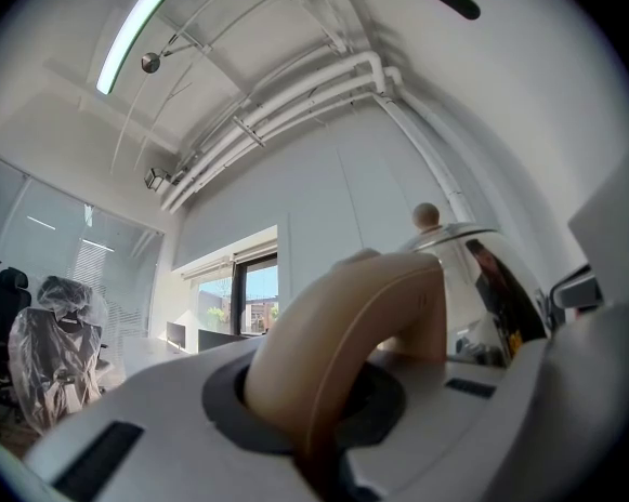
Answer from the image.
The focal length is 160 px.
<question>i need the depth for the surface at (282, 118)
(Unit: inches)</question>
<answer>50.1 in, roughly.</answer>
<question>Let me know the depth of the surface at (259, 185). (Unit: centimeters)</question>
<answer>It's 152.2 cm away.</answer>
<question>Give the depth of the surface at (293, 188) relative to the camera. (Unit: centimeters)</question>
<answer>I'd say 127.3 cm.</answer>
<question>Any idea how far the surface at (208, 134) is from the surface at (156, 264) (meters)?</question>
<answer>It's about 2.233 m.</answer>
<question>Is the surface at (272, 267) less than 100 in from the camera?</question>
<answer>yes</answer>
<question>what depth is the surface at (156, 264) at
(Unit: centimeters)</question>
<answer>Estimated at 184.6 cm.</answer>
